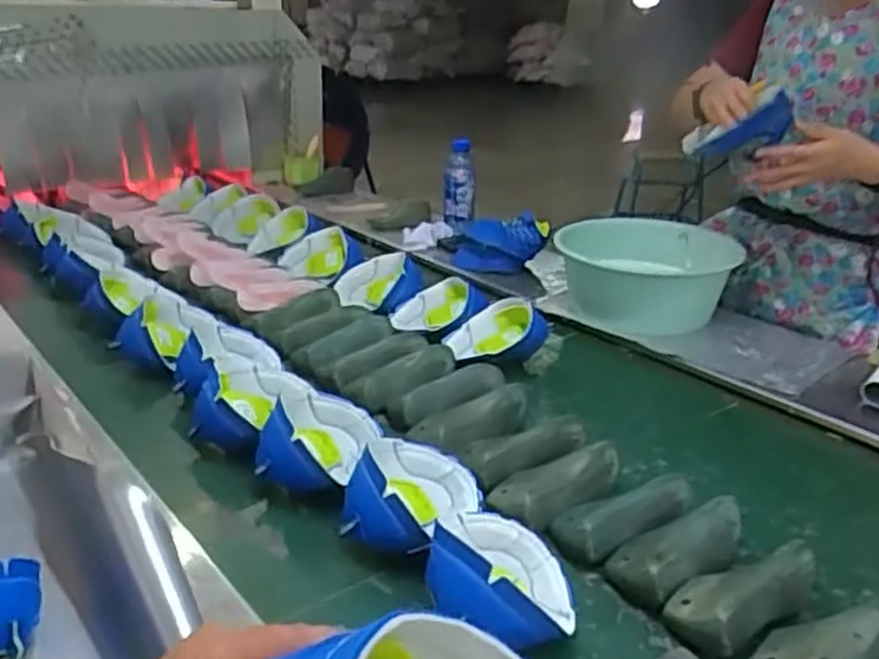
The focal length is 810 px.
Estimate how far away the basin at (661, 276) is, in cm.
148.0
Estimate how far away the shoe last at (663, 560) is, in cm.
82.1
